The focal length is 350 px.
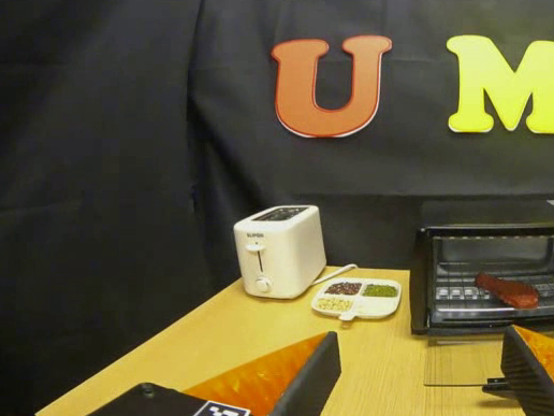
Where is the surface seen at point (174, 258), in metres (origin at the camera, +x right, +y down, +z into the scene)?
(-0.280, 0.145, 0.871)

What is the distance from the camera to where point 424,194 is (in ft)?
2.443

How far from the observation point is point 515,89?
25.22 inches

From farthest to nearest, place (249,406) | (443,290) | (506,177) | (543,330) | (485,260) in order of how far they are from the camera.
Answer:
(506,177), (485,260), (443,290), (543,330), (249,406)

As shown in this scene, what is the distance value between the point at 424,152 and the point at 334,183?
0.234 metres

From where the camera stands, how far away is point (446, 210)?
498 millimetres

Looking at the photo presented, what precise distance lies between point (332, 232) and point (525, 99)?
2.041 ft

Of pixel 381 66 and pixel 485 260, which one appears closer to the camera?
pixel 485 260

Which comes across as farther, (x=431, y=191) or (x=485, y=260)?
(x=431, y=191)

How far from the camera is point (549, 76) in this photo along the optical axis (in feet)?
1.949

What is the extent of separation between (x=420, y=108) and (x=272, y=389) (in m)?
0.801

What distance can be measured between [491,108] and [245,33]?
2.280 ft

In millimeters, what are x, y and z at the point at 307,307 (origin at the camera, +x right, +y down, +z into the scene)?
(44, 201, 596)

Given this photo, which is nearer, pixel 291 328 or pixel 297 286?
pixel 291 328

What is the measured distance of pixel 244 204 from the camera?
0.936m

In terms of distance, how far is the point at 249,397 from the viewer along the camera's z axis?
98 millimetres

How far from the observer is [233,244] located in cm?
95.2

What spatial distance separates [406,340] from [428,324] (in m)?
0.045

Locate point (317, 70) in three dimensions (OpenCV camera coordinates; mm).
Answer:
(80, -394, 817)

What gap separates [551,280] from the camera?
1.401 ft

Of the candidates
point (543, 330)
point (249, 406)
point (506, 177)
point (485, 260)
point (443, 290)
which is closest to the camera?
point (249, 406)

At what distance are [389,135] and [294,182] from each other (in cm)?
26.5

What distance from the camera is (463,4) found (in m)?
0.655
